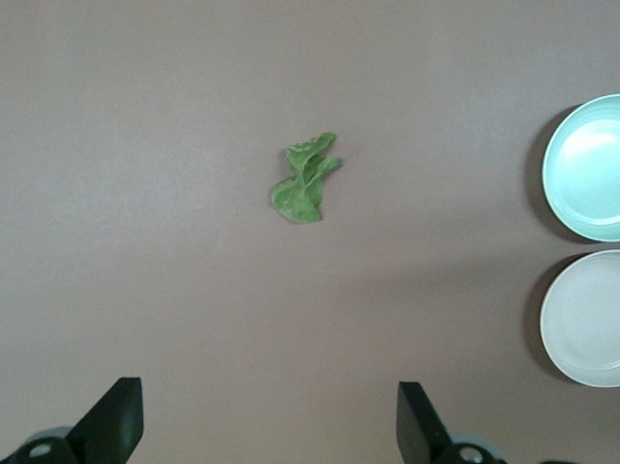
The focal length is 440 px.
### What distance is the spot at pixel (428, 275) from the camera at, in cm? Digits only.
62.7

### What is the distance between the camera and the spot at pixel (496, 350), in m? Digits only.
0.638

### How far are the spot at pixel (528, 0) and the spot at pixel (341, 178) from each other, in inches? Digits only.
13.8

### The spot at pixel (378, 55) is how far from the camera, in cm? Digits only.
60.1

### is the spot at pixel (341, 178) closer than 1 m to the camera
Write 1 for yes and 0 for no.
1

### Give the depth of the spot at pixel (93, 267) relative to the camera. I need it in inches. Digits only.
24.1

